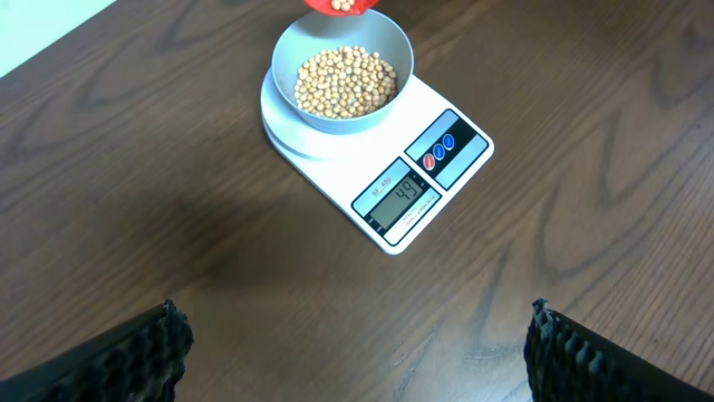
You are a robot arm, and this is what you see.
Q: Still short of the white scale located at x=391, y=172 after the jaws advance 100 mm straight ahead?
A: Yes.
Q: How far ahead of the fingertips is the bowl located at x=318, y=32, measured along the gripper's pointing direction?
A: About 301 mm.
Q: What side-to-side motion aligns the claw with the white scale?
A: Right by 30 mm.
Q: how do i move the hand so it points straight at the bowl located at x=318, y=32, left/right and up/down
A: Left by 38 mm, then up by 65 mm.
